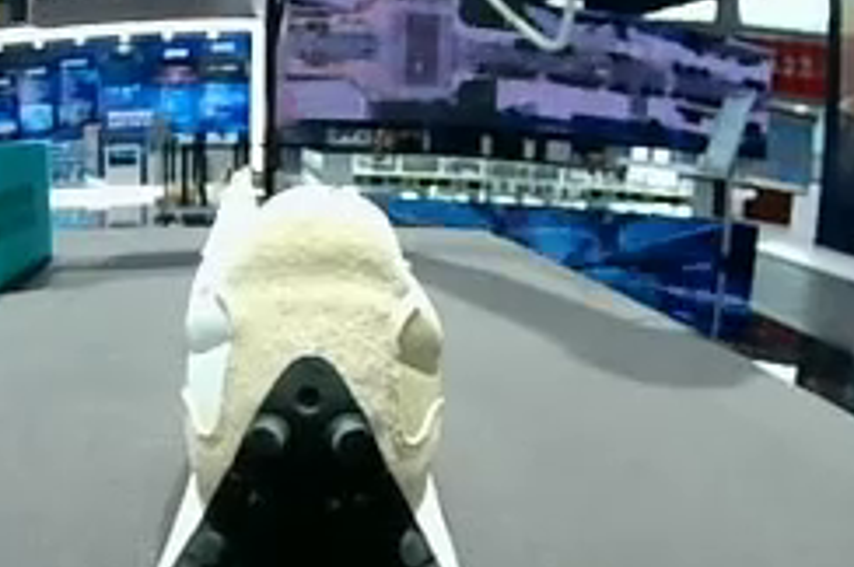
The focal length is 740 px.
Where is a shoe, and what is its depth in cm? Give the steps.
Position in the image: (306, 547)
Edge pixels: (182, 406), (440, 438)
Span in the image = sqrt((440 - 182)^2 + (438 - 406)^2) = 260 px
True span: about 7.1 cm
Distance from the camera = focal length * true span / span in the image = 740 * 7.1 / 260 = 20.2 cm
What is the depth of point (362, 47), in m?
2.43
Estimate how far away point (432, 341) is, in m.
0.20
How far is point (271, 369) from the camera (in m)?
0.18
